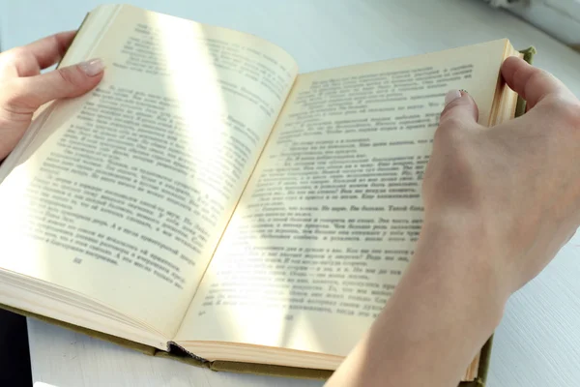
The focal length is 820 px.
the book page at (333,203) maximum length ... 19.5 cm
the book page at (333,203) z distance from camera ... 40.5 cm
